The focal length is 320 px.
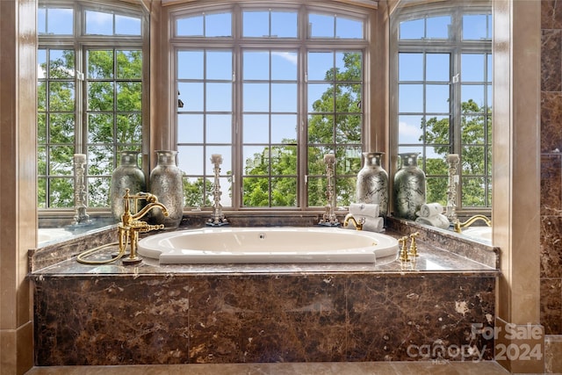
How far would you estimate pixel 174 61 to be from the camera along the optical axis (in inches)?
111

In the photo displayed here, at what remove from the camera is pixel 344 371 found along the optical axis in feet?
4.67

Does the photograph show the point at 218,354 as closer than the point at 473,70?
Yes

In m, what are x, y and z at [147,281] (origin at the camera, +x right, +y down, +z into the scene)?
(-0.60, 0.42, 1.45)

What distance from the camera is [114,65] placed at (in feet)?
7.81

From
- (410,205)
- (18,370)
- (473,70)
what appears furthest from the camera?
(410,205)

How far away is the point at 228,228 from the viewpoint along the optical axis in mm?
2488

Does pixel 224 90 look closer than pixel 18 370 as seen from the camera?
No

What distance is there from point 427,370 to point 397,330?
206mm

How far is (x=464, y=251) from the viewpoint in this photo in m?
1.77

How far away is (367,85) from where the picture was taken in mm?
2877

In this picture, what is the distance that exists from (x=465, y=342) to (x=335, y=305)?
0.65 metres

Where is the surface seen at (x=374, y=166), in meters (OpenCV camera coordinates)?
(0.77, -0.17, 2.65)

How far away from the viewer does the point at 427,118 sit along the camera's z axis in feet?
7.63

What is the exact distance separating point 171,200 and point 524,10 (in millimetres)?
2416

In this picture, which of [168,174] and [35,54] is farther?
[168,174]

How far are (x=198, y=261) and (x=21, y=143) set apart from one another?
0.95 m

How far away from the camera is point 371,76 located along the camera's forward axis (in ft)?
9.35

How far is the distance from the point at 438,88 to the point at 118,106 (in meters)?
2.30

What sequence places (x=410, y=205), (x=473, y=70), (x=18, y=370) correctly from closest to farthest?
1. (x=18, y=370)
2. (x=473, y=70)
3. (x=410, y=205)

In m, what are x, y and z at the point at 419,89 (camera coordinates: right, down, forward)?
(1.05, -0.74, 2.44)

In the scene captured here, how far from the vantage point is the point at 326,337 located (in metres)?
1.48

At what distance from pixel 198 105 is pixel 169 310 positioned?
1.90 meters
